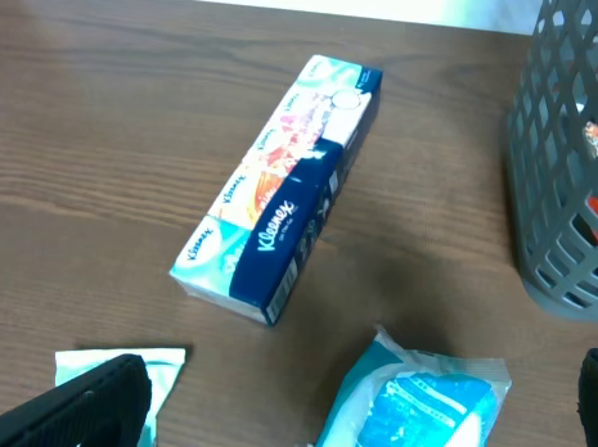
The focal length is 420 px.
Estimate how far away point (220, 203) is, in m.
0.32
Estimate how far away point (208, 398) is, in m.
0.30
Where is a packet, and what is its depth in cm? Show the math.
Position in the image: (418, 402)
Endpoints: (338, 393), (489, 432)
Size in pixels = √((489 − 338)² + (432 − 393)²) = 156 px
True size ≈ 9.0 cm
Depth = focal length × true size / size in pixels = 420 × 9.0 / 156 = 24.2 cm
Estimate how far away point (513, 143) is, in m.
0.37
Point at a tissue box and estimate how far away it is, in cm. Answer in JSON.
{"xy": [244, 254], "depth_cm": 29.8}
